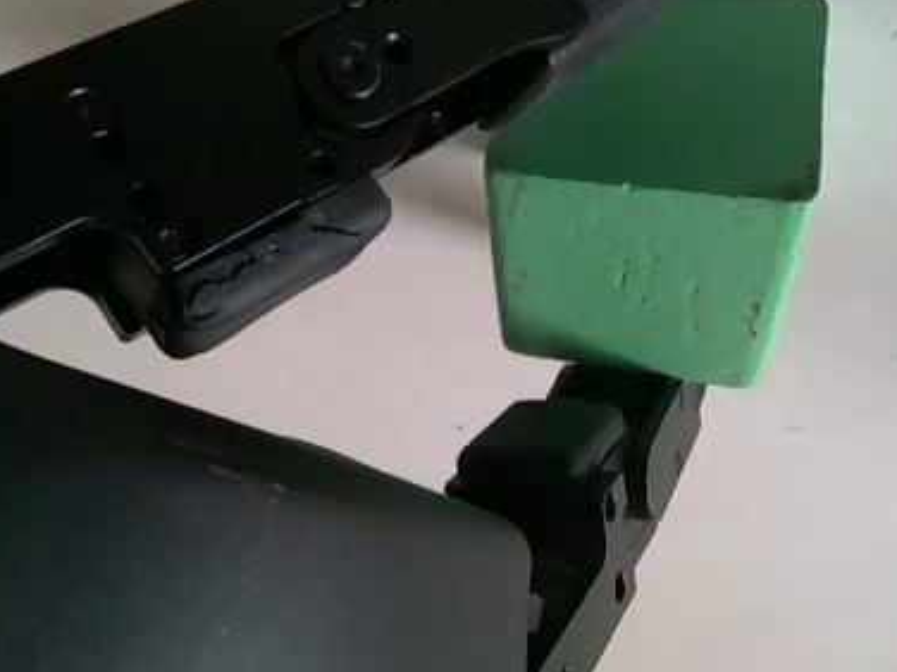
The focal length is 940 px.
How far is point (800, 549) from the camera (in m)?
0.333
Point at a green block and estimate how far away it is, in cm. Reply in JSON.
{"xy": [652, 191], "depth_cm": 13.1}
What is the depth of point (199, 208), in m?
0.085
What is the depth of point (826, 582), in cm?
35.1
